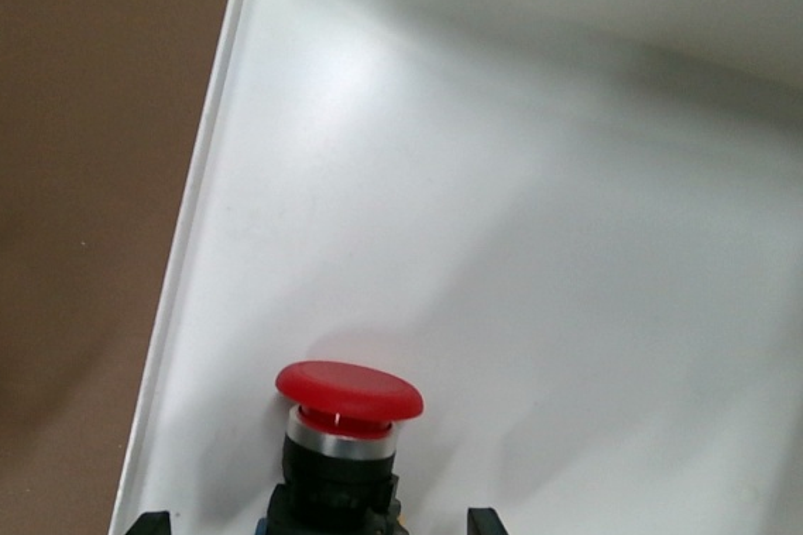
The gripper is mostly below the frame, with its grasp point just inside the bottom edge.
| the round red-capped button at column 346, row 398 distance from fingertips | 0.05 m |
